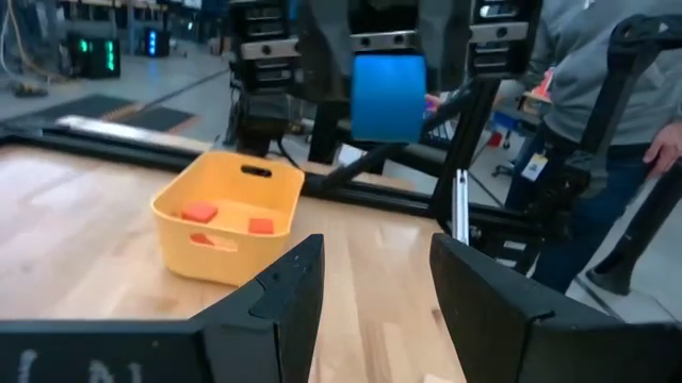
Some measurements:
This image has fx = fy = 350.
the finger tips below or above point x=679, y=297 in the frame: Above.
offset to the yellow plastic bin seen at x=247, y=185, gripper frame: Left: 154 mm; down: 107 mm; forward: 390 mm.
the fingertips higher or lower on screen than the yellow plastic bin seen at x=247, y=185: Lower.
